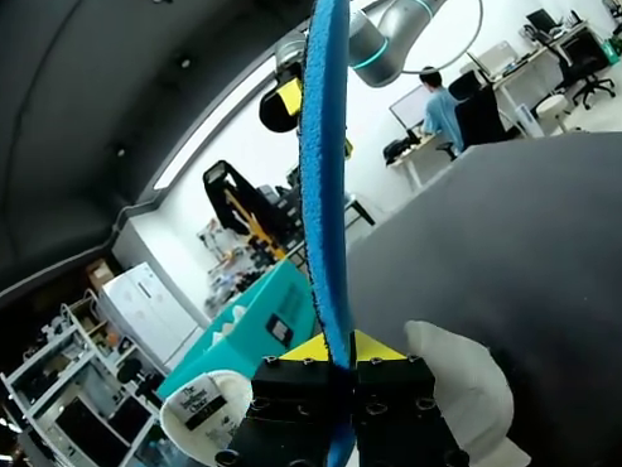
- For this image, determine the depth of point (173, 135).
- Depth: 288.0 cm.
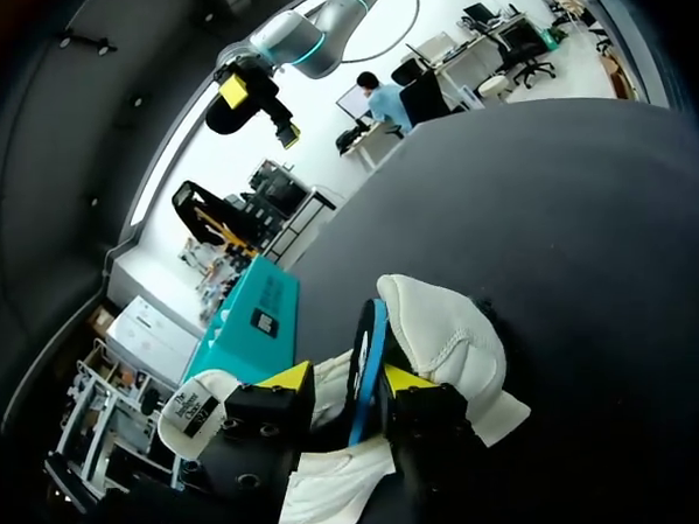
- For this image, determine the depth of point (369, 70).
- Depth: 240.2 cm.
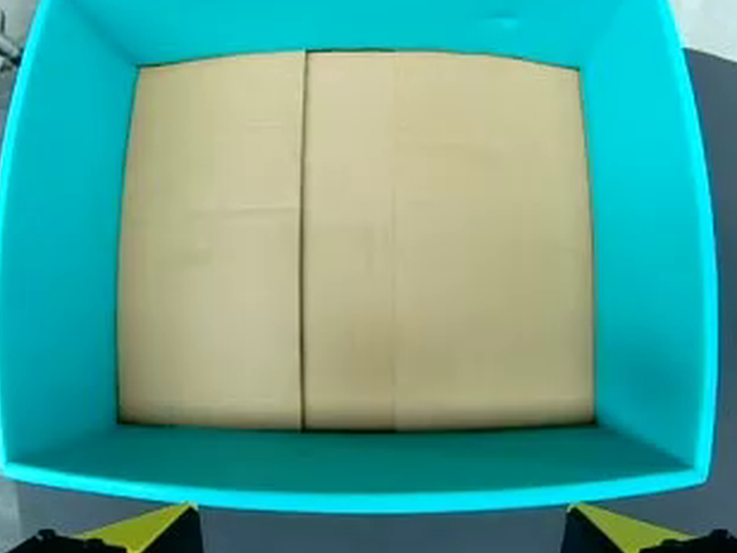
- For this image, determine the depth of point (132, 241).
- Depth: 34.9 cm.
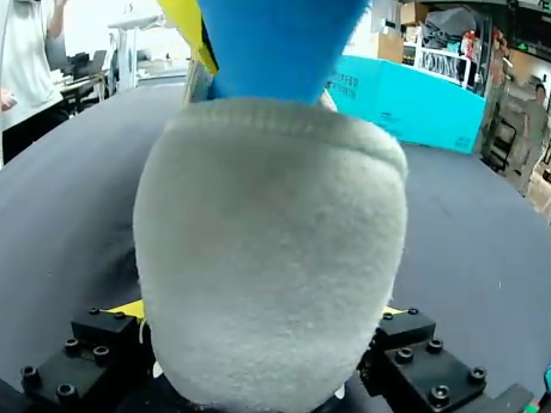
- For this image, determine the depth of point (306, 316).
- Depth: 5.3 cm.
